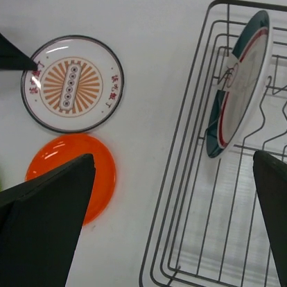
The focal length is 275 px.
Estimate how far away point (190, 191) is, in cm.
42.4
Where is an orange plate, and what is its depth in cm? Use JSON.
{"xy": [104, 176], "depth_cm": 43.3}
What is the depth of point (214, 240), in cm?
39.8
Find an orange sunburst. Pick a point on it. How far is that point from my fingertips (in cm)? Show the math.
Where the fingertips would meet: pixel (173, 158), depth ≈ 14.9 cm
Orange sunburst: pixel (72, 84), depth ≈ 50.3 cm
Forward = object depth - fingertip depth = 50.3 - 14.9 = 35.4 cm
Right of the fingertips ≈ -19.8 cm
Down from the fingertips ≈ -8.9 cm
Straight-line distance = sqrt(forward^2 + right^2 + down^2) = sqrt(35.4^2 + (-19.8)^2 + (-8.9)^2) = 41.5 cm
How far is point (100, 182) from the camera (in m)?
0.432
